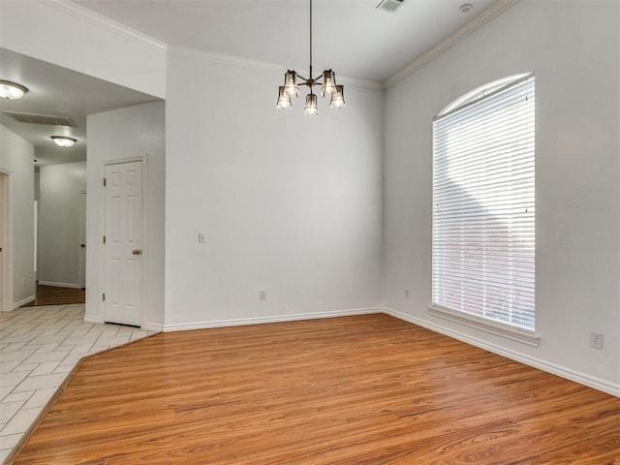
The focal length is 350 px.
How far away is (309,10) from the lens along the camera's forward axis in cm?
354

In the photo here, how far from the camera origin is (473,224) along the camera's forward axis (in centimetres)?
387

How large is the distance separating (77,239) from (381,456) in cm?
830

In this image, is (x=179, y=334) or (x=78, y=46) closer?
(x=78, y=46)

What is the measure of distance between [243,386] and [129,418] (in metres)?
0.82

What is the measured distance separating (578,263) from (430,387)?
1.57m

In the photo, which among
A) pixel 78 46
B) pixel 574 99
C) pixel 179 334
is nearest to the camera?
pixel 574 99

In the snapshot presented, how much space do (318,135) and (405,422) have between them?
12.7 ft

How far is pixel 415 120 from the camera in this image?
4754 mm

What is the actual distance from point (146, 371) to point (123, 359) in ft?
1.49

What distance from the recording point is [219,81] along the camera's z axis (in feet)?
14.8

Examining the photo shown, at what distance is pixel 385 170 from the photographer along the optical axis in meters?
5.39

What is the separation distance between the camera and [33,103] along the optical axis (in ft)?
14.0

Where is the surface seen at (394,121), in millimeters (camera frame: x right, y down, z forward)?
(1264, -1655, 5188)

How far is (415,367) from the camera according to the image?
3139mm

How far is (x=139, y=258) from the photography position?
14.6ft

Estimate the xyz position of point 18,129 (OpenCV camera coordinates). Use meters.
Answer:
(-4.46, -1.58, 5.33)

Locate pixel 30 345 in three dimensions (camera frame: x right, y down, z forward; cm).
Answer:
(-298, 120, 371)

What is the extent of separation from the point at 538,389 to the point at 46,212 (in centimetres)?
981

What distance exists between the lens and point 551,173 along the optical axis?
302 centimetres

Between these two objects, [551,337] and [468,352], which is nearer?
[551,337]

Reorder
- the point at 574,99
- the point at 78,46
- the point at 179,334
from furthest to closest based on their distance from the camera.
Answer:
1. the point at 179,334
2. the point at 78,46
3. the point at 574,99

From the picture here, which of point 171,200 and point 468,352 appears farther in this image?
point 171,200
